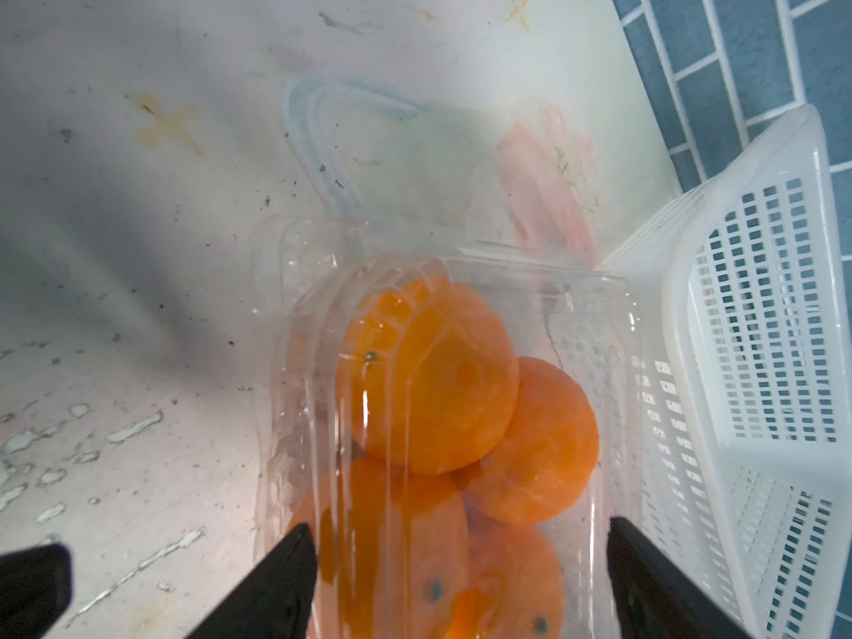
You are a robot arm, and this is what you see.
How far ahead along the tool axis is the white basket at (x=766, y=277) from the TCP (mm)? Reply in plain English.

Along the tool axis, the white basket at (x=766, y=277) sits beyond the tool tip by 266mm.

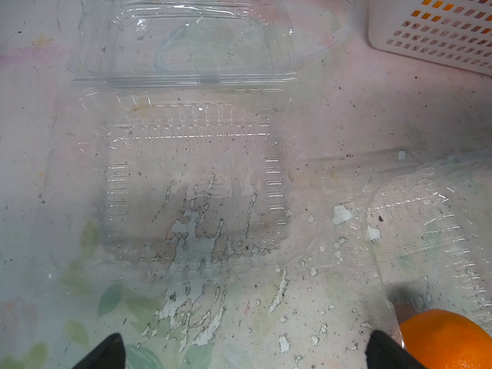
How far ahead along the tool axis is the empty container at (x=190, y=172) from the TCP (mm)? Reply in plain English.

Along the tool axis, the empty container at (x=190, y=172) sits beyond the tool tip by 167mm.

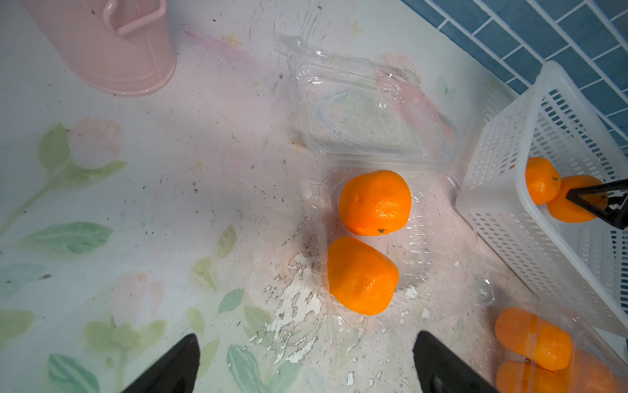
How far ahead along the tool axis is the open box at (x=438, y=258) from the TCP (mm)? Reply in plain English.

Along the tool axis, the open box at (x=438, y=258) sits beyond the tool tip by 192mm.

